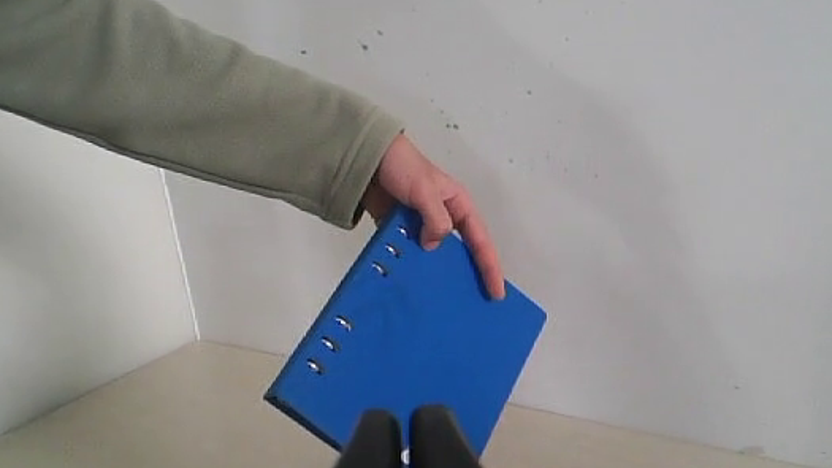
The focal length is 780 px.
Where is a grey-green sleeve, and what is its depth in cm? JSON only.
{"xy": [19, 32], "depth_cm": 44.7}
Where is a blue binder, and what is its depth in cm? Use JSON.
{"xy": [411, 333], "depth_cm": 50.7}
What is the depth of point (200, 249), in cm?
110.5
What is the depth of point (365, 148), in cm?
50.2
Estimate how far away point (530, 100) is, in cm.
73.7
